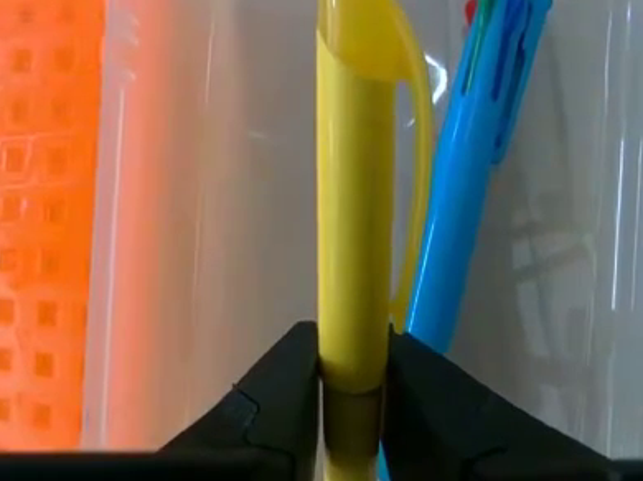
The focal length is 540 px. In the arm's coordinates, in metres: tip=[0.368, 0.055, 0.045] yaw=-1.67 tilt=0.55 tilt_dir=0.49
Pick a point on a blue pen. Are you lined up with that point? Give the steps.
Blue pen: pixel (474, 173)
Spot straight below the gripper: (353, 351)
Error right in the image ≈ 0.024 m
Error up in the image ≈ 0.043 m
Image right, in the arm's axes = (cos(yaw), sin(yaw)) = (cos(-1.67), sin(-1.67)) = (-0.099, -0.995)
Image up, in the arm's axes = (-sin(yaw), cos(yaw)) = (0.995, -0.099)
Move = error right × image right + error up × image up = 0.024 × (-0.099, -0.995) + 0.043 × (0.995, -0.099) = (0.040, -0.028) m
Target = tip + move = (0.368, 0.055) + (0.040, -0.028) = (0.408, 0.027) m
Distance to move = √(0.040² + (-0.028)²) = 0.049 m
Lined up (within 0.02 m)? 0.049 ≥ 0.02, so no
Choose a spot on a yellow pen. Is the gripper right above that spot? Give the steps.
Yellow pen: pixel (353, 205)
Spot straight below the gripper: (353, 351)
Error right in the image ≈ 0.010 m
Error up in the image ≈ 0.023 m
Image right, in the arm's axes = (cos(yaw), sin(yaw)) = (cos(-1.67), sin(-1.67)) = (-0.099, -0.995)
Image up, in the arm's axes = (-sin(yaw), cos(yaw)) = (0.995, -0.099)
Move = error right × image right + error up × image up = 0.010 × (-0.099, -0.995) + 0.023 × (0.995, -0.099) = (0.022, -0.012) m
Target = tip + move = (0.368, 0.055) + (0.022, -0.012) = (0.390, 0.043) m
Distance to move = √(0.022² + (-0.012)²) = 0.025 m
Lined up (within 0.02 m)? 0.025 ≥ 0.02, so no
